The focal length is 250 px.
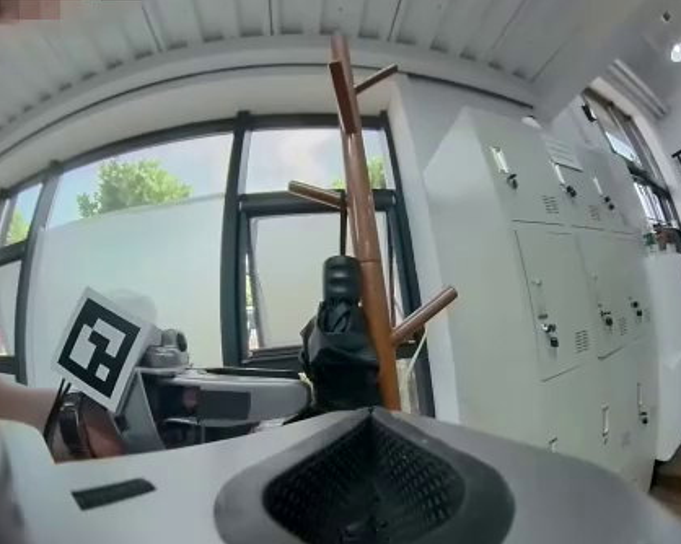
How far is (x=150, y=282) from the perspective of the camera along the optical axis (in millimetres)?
1179

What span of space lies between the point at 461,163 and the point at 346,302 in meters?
0.776

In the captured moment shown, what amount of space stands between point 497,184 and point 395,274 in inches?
34.13

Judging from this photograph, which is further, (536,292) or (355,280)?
(536,292)

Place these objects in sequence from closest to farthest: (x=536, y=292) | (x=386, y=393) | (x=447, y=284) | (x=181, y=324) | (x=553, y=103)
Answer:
(x=386, y=393) → (x=536, y=292) → (x=447, y=284) → (x=181, y=324) → (x=553, y=103)

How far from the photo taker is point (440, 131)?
1.190 metres

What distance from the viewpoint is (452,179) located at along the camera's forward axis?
2.714 feet

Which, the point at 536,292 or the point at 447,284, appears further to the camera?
the point at 447,284

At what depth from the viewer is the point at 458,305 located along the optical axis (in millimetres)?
841

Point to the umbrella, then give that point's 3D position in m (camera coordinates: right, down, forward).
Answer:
[334,337], at (-0.006, 0.057, 0.208)

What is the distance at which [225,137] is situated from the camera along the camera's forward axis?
4.680ft

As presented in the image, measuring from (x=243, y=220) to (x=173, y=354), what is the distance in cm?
119.6

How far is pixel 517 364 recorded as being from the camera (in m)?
0.536

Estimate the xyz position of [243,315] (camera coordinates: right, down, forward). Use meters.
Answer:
(-0.464, 0.201, 1.142)

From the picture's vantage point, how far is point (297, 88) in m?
1.300

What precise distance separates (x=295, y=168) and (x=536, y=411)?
5.158 ft

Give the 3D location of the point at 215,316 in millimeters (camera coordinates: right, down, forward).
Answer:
(-609, 210, 1143)

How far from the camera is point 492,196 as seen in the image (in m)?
0.615
